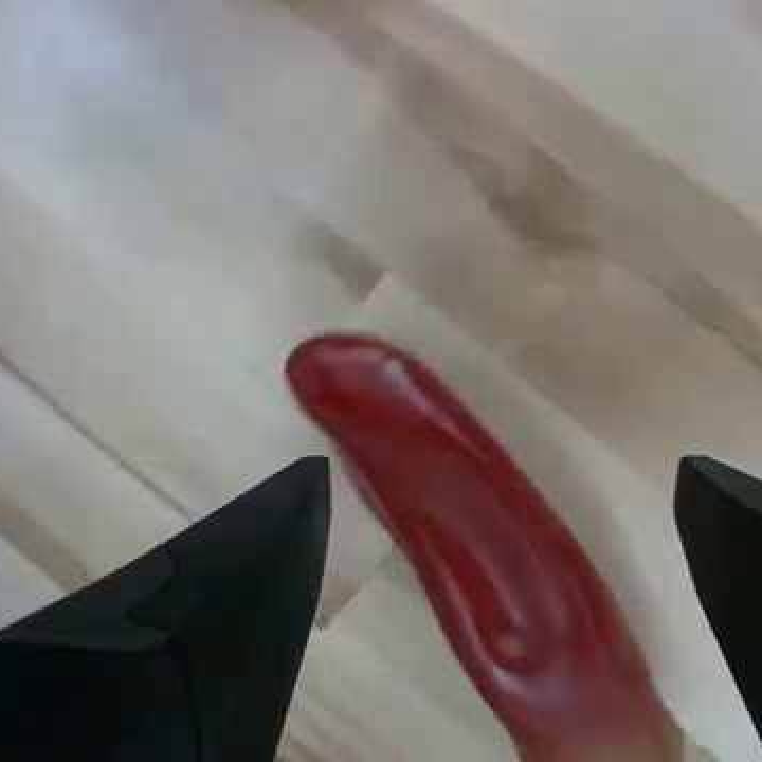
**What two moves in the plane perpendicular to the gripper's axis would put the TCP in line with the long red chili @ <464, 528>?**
0.8 cm left and 2.6 cm down

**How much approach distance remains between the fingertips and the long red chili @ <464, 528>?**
2.9 cm

